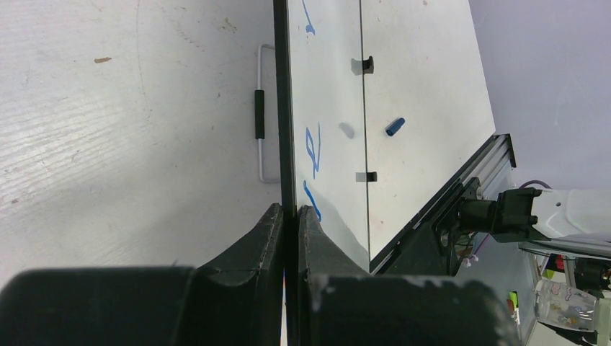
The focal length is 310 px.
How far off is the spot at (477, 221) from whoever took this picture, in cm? 57.2 cm.
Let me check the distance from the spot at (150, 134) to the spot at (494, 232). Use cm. 54.5 cm.
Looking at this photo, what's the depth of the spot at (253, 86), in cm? 33.6 cm.
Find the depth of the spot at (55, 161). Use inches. 9.1 in.
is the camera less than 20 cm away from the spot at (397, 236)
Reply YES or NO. NO.
